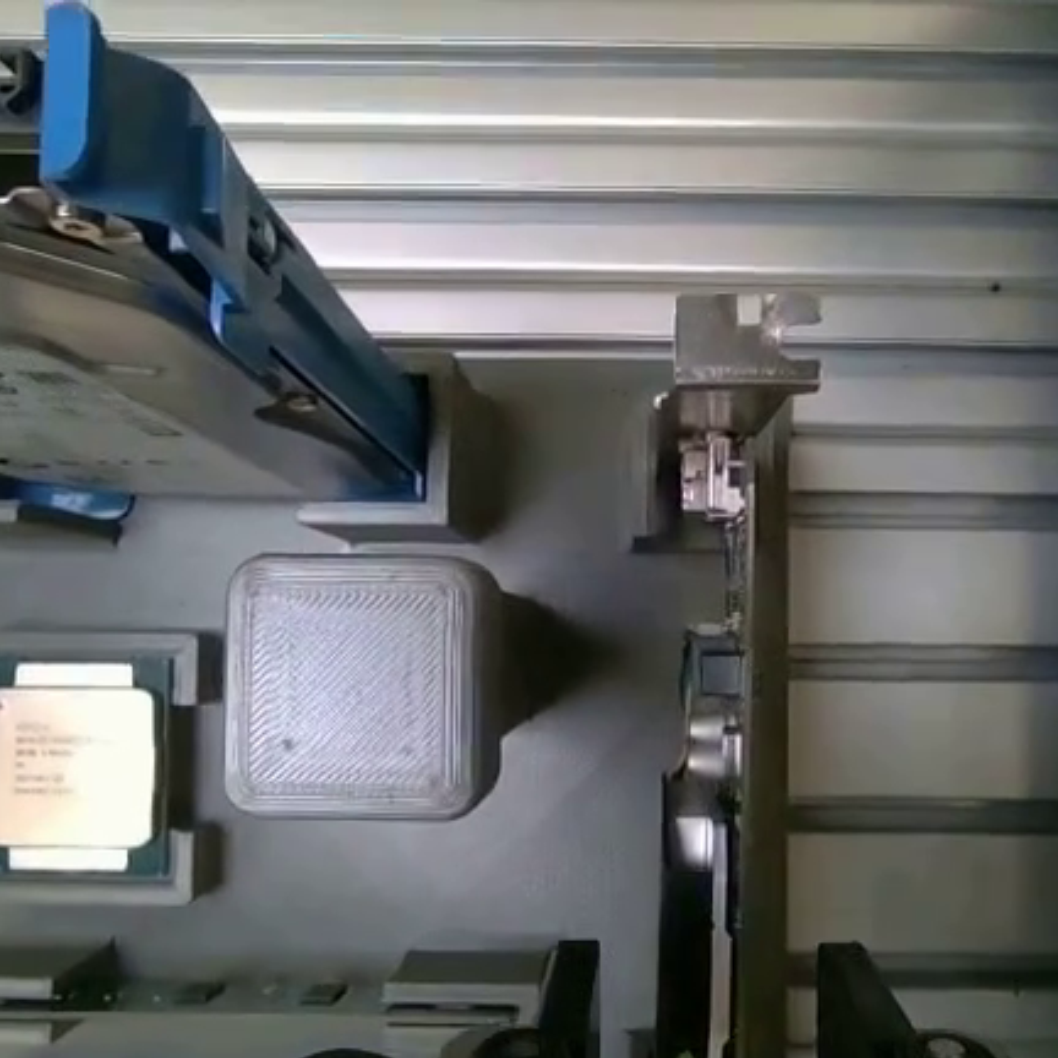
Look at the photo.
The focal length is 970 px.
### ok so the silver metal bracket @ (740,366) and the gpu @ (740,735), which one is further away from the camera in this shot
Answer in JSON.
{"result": "gpu"}

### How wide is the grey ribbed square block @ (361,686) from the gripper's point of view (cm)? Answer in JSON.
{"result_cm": 3.0}

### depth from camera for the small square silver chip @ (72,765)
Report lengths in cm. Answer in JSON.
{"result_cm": 22.6}

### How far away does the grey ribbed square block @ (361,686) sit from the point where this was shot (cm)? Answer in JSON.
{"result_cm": 10.2}

